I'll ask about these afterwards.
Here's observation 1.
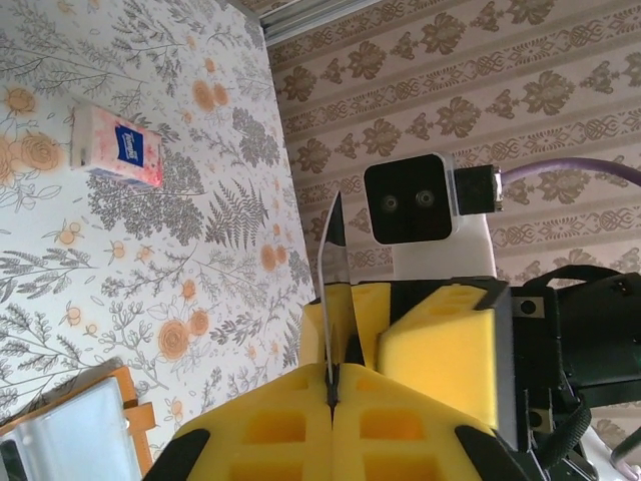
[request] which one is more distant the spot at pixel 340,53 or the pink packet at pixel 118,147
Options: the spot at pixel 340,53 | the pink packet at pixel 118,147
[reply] the spot at pixel 340,53
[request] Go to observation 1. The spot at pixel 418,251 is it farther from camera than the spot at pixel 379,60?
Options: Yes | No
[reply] No
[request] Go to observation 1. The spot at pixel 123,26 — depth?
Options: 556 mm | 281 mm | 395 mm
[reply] 395 mm
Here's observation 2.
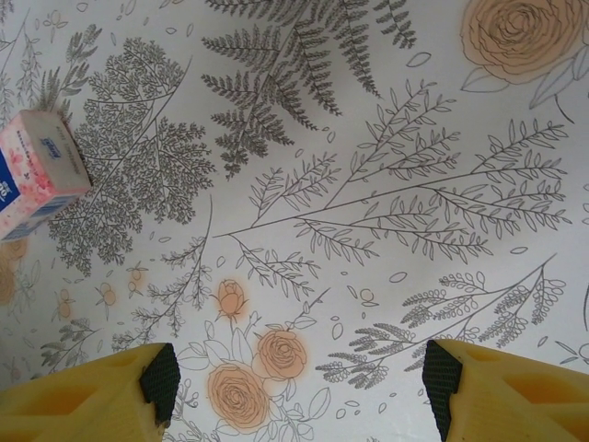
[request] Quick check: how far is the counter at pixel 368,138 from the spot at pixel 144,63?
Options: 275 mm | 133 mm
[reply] 133 mm
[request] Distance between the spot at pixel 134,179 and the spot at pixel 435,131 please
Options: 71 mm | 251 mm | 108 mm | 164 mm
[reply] 164 mm
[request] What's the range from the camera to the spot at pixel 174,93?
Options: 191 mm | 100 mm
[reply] 191 mm
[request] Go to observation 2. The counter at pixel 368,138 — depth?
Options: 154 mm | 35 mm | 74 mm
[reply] 154 mm
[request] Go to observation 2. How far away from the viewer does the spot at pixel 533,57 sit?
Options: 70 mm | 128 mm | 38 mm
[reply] 128 mm
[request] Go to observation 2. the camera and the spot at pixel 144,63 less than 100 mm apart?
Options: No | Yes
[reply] No
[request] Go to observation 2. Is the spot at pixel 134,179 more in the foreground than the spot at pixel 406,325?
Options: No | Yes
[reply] No
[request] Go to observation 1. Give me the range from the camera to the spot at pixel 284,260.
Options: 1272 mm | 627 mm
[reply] 627 mm
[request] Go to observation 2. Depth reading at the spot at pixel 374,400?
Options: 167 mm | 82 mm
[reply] 167 mm
